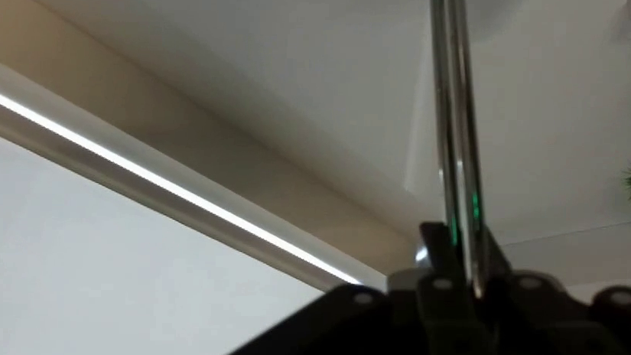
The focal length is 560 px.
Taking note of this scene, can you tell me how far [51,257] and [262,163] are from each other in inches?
12.57

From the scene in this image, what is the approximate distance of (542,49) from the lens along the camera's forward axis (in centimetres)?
60.4

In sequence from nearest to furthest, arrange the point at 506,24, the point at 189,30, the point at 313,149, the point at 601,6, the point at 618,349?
the point at 618,349 → the point at 601,6 → the point at 506,24 → the point at 189,30 → the point at 313,149

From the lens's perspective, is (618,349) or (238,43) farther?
(238,43)

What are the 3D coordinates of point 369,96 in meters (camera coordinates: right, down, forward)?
(0.071, -0.106, 0.737)

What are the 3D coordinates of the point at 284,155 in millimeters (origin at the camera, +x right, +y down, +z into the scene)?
(-49, -34, 905)

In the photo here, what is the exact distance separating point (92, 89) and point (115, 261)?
238 mm

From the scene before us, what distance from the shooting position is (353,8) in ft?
2.033

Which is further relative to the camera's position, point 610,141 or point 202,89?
point 202,89

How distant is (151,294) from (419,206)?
45.3cm

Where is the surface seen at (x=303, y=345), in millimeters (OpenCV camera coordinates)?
(-2, 31, 102)

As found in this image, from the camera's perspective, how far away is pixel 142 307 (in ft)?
2.658

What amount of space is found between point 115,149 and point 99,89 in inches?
3.49

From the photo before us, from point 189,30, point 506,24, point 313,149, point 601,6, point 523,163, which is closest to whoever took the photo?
point 601,6

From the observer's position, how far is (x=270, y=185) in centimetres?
88.4

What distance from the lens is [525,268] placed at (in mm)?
956

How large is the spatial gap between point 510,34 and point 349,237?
48.1 centimetres

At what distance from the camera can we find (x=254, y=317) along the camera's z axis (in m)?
0.925

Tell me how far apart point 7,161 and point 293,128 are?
374mm

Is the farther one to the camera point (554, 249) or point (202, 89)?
point (554, 249)

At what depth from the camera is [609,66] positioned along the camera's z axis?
0.604 meters

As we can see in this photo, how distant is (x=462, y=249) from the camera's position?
0.151m

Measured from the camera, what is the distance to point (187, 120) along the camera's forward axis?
812mm
